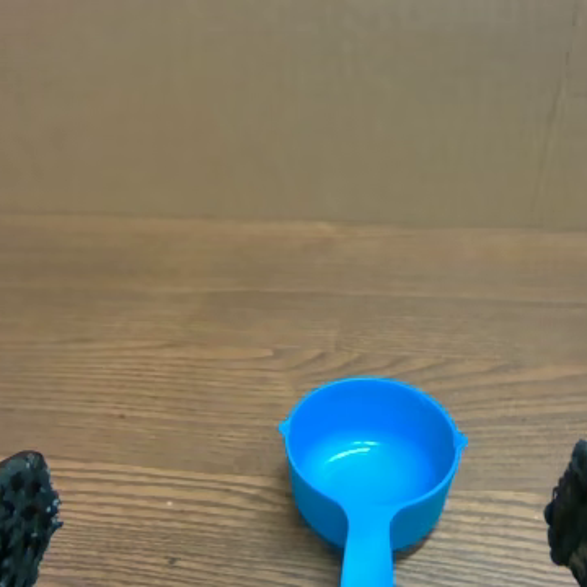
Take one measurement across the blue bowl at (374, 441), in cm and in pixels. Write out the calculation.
Real size ≈ 9.2 cm
Opposite edges: (329, 384), (420, 541)
Size in pixels = √((420 - 329)² + (541 - 384)²) = 181 px
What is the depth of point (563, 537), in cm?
9.7
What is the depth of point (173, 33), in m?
0.543
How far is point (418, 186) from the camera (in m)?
0.595
